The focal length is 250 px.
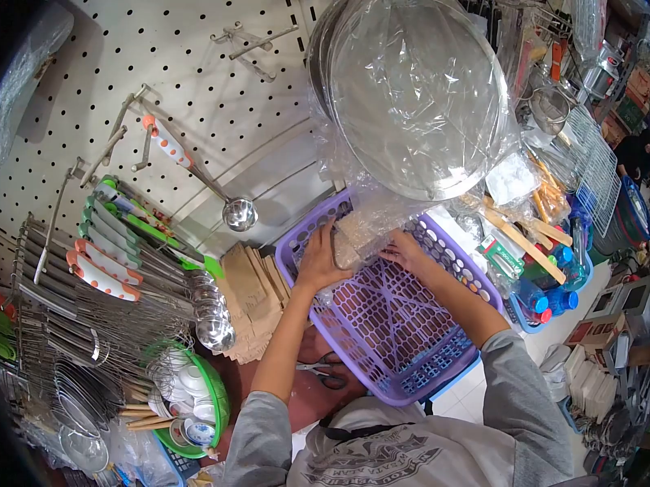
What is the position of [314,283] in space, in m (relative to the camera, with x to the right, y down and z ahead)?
(-0.021, 0.077, 0.477)

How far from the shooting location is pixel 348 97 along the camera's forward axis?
23.7 centimetres

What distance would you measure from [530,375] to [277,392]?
392 millimetres

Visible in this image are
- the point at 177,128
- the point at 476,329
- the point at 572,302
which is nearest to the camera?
the point at 177,128

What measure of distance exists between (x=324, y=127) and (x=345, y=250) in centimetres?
33.2

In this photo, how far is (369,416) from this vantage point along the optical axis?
1.346 feet

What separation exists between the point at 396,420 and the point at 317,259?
364 millimetres

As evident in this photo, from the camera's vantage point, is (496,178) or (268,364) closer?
(268,364)

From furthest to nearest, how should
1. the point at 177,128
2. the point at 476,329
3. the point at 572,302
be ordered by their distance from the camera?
the point at 572,302
the point at 476,329
the point at 177,128

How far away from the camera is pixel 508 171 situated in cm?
53.4

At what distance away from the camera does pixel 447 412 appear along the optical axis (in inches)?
39.56

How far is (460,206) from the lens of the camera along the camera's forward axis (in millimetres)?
585

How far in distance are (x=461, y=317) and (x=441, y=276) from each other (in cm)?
8.8

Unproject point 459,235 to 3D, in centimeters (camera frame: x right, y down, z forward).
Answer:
(33.9, -2.2, 56.8)

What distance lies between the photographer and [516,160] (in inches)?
21.18

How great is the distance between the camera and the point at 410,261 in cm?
48.5

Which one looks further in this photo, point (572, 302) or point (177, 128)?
point (572, 302)

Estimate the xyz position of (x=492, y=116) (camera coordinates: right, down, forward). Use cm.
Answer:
(24.6, -19.5, 27.7)

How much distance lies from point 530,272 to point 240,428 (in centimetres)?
92.0

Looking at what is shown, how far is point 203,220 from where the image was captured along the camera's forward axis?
451 mm

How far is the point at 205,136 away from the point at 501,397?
526mm

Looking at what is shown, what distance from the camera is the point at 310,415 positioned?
20.55 inches
